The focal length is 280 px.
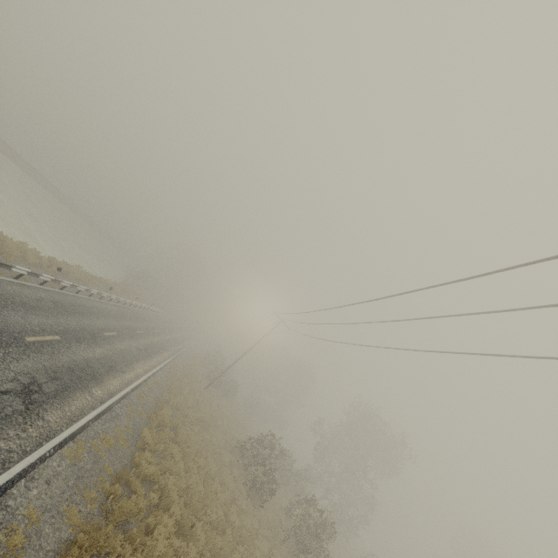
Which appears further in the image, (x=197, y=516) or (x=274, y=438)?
(x=274, y=438)

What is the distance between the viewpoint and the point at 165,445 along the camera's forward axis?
13.7 metres

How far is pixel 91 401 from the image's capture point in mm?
10922

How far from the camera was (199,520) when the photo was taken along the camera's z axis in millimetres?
11734

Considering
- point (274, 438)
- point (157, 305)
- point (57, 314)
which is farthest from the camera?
point (157, 305)

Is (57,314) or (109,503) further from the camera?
(57,314)

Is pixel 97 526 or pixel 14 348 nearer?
pixel 97 526

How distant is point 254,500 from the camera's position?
17750 millimetres

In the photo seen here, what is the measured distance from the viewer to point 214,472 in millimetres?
15570

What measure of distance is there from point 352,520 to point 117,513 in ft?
113

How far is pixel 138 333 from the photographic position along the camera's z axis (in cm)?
2442

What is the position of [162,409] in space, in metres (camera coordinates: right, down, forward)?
(-6.93, 7.76, 16.61)

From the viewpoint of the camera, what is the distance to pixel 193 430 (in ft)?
60.8

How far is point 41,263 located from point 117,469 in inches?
581

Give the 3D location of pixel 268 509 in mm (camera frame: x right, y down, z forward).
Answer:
(-670, 15408, 18641)

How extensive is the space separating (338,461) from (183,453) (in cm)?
2835

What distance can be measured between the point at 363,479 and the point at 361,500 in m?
1.98

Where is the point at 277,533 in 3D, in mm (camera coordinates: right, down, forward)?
(-80, 15571, 17094)

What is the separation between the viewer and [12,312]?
1073 centimetres

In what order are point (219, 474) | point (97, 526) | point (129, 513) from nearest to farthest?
point (97, 526)
point (129, 513)
point (219, 474)

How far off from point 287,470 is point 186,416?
16.3 m
